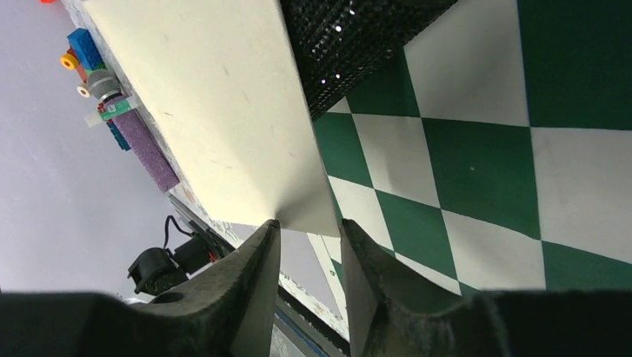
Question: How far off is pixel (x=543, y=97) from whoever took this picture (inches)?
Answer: Around 3.6in.

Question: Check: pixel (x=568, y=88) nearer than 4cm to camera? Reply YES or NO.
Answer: NO.

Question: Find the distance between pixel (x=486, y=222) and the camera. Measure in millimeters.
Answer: Around 127mm.

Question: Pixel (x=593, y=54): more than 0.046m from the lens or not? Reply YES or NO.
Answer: YES.

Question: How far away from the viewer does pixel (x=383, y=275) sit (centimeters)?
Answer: Around 8.7cm.

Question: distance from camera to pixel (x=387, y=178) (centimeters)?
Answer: Around 16.0cm.

